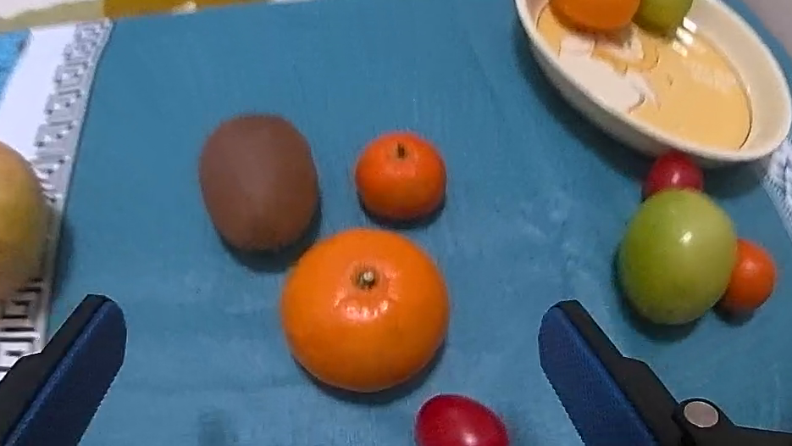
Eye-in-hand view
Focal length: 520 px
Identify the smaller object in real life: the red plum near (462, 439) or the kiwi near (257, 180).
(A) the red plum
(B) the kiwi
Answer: (A)
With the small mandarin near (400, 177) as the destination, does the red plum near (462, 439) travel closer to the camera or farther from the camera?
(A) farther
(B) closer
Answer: (A)
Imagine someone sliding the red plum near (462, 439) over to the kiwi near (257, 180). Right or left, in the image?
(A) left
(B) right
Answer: (A)
